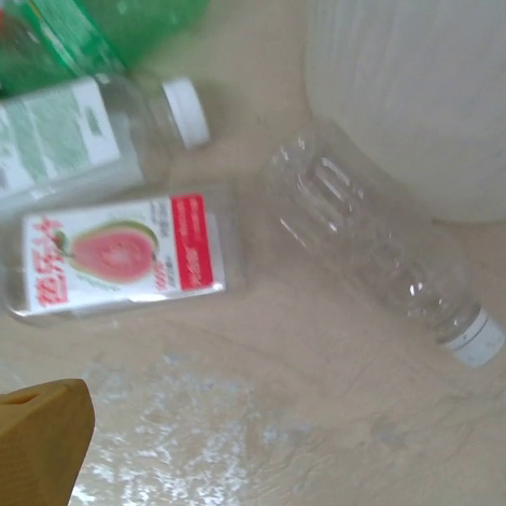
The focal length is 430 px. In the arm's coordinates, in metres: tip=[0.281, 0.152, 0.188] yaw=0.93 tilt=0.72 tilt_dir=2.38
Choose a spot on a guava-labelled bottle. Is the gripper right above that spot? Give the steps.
Guava-labelled bottle: at (110, 256)
Going straight down, the gripper lands at: (275, 372)
Error right in the image ≈ -0.088 m
Error up in the image ≈ 0.059 m
Image right, in the arm's axes = (cos(yaw), sin(yaw)) = (cos(0.93), sin(0.93)) = (0.598, 0.802)
Image up, in the arm's axes = (-sin(yaw), cos(yaw)) = (-0.802, 0.598)
Move = error right × image right + error up × image up = -0.088 × (0.598, 0.802) + 0.059 × (-0.802, 0.598) = (-0.100, -0.035) m
Target = tip + move = (0.281, 0.152) + (-0.100, -0.035) = (0.181, 0.117) m
Distance to move = √((-0.100)² + (-0.035)²) = 0.106 m
Lined up (within 0.02 m)? 0.106 ≥ 0.02, so no
